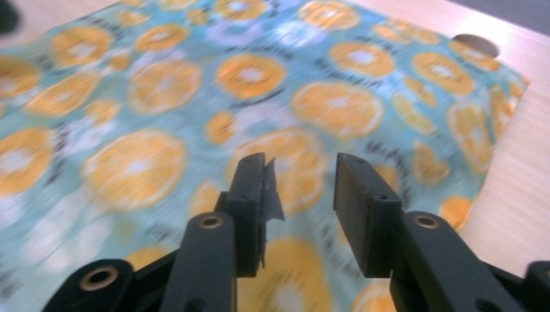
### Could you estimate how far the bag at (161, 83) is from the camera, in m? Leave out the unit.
0.190

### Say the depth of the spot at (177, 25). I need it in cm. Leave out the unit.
23.3

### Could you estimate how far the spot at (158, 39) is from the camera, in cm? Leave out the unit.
22.3

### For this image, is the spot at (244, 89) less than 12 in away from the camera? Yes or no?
Yes

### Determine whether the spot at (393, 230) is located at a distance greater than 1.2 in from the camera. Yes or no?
Yes

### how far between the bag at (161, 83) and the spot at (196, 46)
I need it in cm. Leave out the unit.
4.4

